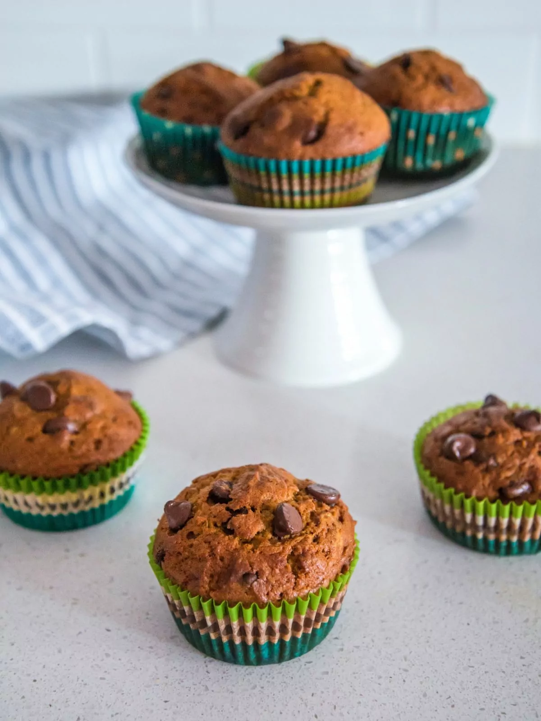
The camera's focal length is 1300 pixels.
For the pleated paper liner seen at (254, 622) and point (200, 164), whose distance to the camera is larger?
Point (200, 164)
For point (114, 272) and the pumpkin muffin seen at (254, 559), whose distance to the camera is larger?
Point (114, 272)
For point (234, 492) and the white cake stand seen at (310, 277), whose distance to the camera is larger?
The white cake stand seen at (310, 277)
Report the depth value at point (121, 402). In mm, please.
Approximately 552mm
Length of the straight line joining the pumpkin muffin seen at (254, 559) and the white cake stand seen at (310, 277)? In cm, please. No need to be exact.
Approximately 21cm
